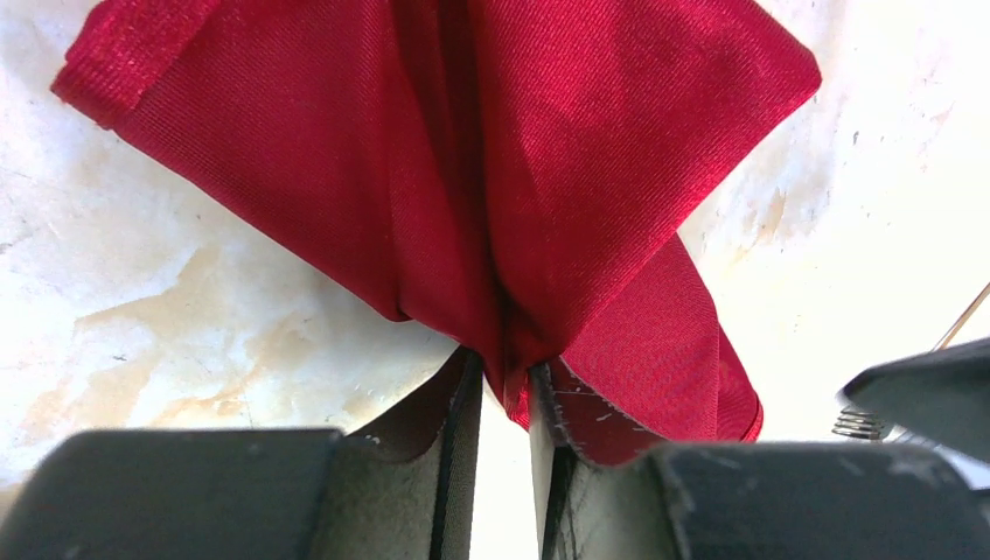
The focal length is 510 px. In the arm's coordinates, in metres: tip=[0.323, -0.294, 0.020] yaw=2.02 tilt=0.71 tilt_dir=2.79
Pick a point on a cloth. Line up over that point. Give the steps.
Cloth: pixel (475, 146)
Going straight down, the gripper lands at: (491, 335)
Error right in the image ≈ -0.013 m
Error up in the image ≈ 0.060 m
Image right, in the arm's axes = (cos(yaw), sin(yaw)) = (cos(2.02), sin(2.02)) = (-0.434, 0.901)
Image up, in the arm's axes = (-sin(yaw), cos(yaw)) = (-0.901, -0.434)
Move = error right × image right + error up × image up = -0.013 × (-0.434, 0.901) + 0.060 × (-0.901, -0.434) = (-0.048, -0.038) m
Target = tip + move = (0.323, -0.294) + (-0.048, -0.038) = (0.275, -0.332) m
Distance to move = √((-0.048)² + (-0.038)²) = 0.061 m
Lined up before moving (within 0.02 m)? 0.061 ≥ 0.02, so no
